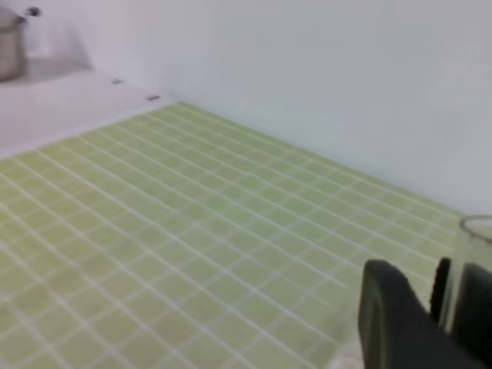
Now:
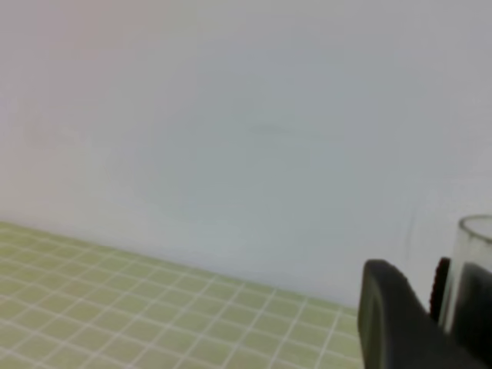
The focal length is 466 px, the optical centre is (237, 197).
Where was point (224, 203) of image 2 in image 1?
[448, 125]
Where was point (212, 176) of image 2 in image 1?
[442, 95]
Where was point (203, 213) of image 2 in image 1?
[419, 131]
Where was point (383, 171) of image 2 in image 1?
out of view
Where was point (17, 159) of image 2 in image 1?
[235, 54]
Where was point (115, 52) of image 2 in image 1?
out of view
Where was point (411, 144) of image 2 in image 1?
out of view
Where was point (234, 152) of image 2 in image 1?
[476, 73]
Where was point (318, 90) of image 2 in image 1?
out of view
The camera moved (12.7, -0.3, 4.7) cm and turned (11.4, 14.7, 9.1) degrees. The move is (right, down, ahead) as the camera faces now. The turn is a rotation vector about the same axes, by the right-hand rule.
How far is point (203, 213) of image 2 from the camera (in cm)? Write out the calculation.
Same point in image 1: (419, 131)
Lens distortion: small
With the camera's turn undone = (419, 131) rotated by (-11.4, -14.7, -9.1) degrees = (285, 209)
Disparity in x = 285 - 203 = 82 px
Pixels from centre = 285 - 237 = 48 px
Depth = (focal length * move right - pixels from centre * move ahead) / disparity = (466 * 12.7 - 48 * 4.7) / 82 = (5918.2 - 225.6) / 82 = 5692.6 / 82 = 69.4 cm
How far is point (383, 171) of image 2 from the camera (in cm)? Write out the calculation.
Same point in image 1: out of view, so can't triangulate
Estimated depth ≈ 57.3 cm
